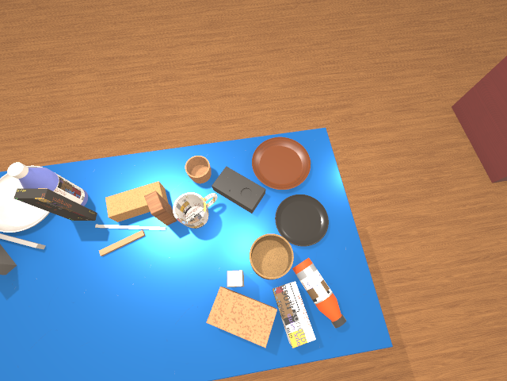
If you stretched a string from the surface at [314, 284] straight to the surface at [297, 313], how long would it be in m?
0.071
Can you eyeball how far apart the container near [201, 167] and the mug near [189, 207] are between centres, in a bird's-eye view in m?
0.120
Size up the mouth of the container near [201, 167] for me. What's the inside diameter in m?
0.057
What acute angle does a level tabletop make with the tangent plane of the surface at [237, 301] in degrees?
0
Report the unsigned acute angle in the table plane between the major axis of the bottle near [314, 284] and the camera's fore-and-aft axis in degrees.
31
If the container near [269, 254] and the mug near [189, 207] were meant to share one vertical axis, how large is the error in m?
0.216
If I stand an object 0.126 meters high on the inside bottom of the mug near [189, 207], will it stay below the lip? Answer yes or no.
no
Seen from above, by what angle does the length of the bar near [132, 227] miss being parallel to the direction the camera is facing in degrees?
88
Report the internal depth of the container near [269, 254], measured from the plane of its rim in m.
0.058
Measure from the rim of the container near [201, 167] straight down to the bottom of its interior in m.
0.042
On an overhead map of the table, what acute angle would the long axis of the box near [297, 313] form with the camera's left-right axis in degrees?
72
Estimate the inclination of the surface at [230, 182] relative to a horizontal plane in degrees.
0
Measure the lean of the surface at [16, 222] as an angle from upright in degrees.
89
